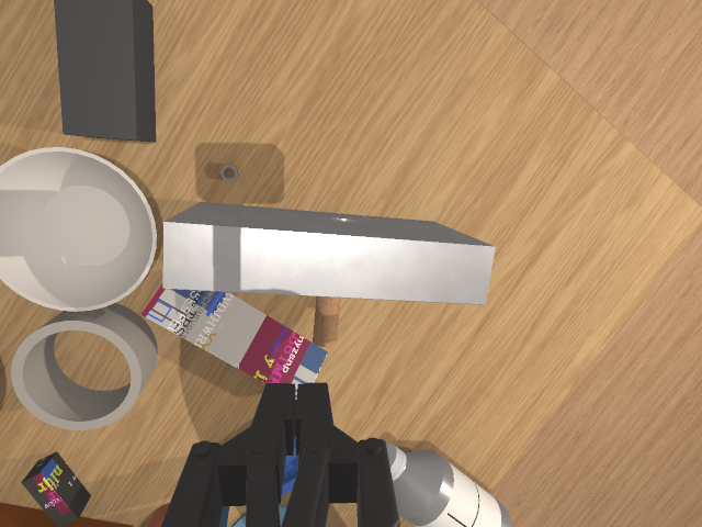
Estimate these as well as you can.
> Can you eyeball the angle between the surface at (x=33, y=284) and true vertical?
Approximately 30°.
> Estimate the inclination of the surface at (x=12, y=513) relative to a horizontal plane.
Approximately 90°.
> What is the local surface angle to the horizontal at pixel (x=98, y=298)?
Approximately 61°.
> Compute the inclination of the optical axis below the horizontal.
Approximately 74°.
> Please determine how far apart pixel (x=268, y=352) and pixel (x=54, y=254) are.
Approximately 19 cm.
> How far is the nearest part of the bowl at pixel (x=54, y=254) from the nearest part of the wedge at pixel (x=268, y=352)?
Approximately 2 cm.
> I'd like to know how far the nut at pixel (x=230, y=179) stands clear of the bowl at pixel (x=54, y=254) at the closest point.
Approximately 6 cm.
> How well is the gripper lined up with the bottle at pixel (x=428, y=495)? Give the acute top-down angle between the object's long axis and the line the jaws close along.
Approximately 42°.
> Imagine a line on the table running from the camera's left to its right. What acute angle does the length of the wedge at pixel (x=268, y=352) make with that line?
Approximately 36°.
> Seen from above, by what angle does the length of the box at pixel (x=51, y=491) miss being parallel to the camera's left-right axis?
Approximately 66°.
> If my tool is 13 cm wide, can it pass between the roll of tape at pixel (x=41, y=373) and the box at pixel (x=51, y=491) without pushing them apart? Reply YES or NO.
NO.
